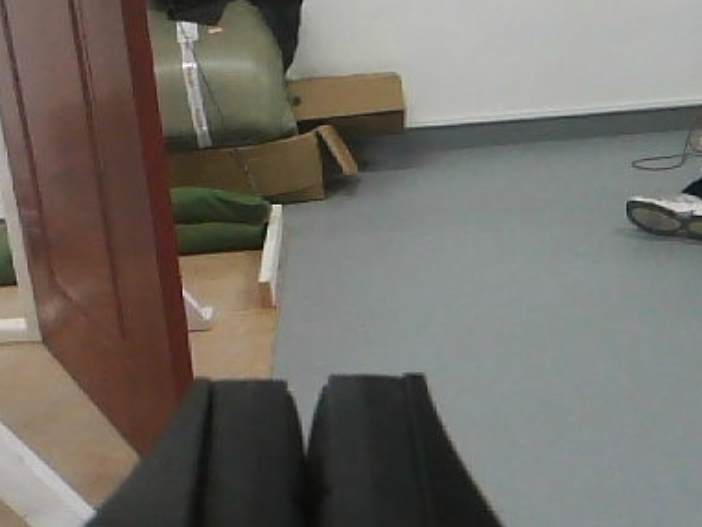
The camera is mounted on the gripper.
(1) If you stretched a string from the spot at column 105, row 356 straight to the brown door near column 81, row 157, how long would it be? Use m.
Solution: 0.417 meters.
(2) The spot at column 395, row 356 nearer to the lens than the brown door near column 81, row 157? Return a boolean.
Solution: False
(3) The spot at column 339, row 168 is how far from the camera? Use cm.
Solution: 345.7 centimeters.
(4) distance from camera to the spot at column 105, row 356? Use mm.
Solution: 1794 millimeters.
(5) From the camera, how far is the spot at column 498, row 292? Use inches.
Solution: 94.3 inches.
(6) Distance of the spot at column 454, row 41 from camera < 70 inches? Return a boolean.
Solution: False
